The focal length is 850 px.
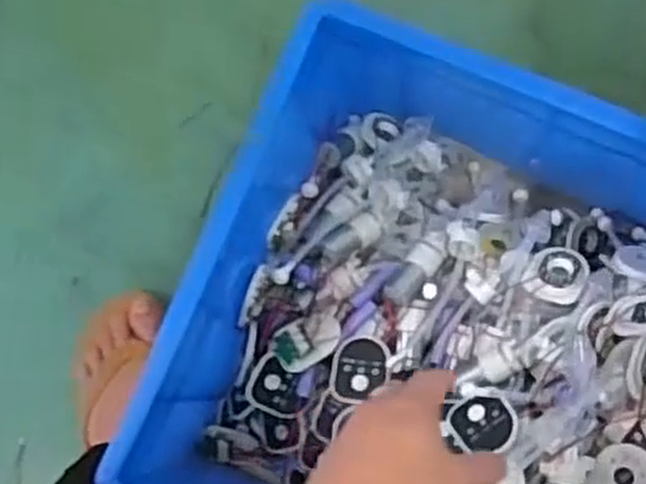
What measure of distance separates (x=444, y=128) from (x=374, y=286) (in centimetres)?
16.6

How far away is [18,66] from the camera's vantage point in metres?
0.94

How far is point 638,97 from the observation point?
34.66 inches

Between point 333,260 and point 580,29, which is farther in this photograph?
point 580,29

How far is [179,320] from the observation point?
64.4 cm

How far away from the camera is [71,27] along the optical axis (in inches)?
37.62

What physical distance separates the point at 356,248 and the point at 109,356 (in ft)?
0.94

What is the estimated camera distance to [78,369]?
0.89m

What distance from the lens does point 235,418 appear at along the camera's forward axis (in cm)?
81.7

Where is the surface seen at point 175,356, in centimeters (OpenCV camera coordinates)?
(-11.0, 8.7, 64.8)

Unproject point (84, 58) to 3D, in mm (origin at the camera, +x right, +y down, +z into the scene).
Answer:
(-250, -192, 942)

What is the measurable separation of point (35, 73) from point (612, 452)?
0.69 meters

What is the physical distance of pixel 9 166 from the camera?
0.90 metres

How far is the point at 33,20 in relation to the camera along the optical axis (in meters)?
0.96

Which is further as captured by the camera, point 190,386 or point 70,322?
point 70,322

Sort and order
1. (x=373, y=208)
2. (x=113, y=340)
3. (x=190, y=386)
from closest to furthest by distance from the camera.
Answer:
1. (x=190, y=386)
2. (x=373, y=208)
3. (x=113, y=340)

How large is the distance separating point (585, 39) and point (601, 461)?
482mm

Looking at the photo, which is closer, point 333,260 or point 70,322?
point 333,260

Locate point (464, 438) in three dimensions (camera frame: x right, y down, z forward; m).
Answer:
(0.112, 0.155, 0.651)

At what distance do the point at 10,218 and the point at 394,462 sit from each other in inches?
24.33

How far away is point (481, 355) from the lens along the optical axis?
700 mm

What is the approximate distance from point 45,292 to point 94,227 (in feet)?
0.28

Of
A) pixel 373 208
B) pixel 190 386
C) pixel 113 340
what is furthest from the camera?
pixel 113 340
